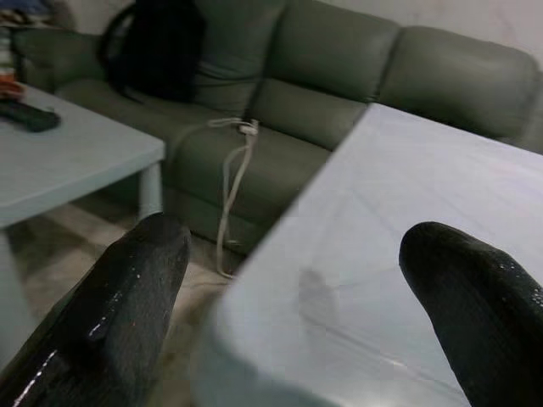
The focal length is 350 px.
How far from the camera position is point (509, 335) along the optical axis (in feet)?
0.203

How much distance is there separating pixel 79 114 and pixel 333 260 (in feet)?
3.306

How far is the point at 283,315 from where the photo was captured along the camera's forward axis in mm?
173

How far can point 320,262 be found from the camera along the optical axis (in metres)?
0.217

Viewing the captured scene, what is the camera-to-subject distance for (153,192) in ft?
3.245

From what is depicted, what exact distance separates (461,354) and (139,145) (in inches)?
36.74

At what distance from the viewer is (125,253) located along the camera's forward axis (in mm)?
73

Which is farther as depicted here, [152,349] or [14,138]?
[14,138]

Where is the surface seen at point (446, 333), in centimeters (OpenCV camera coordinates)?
(4.1, 3.1, 8.2)

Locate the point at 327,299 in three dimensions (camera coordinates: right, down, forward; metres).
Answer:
(0.029, 0.053, 0.190)

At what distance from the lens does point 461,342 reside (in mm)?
75

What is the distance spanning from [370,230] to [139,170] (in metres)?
0.766

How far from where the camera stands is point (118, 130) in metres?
0.948

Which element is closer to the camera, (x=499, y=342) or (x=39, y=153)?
(x=499, y=342)

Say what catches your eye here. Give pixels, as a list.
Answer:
- black bag (157, 51)

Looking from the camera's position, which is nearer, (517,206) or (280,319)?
(280,319)

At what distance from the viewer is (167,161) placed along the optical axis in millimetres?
1104

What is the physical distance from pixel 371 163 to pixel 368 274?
0.749 ft
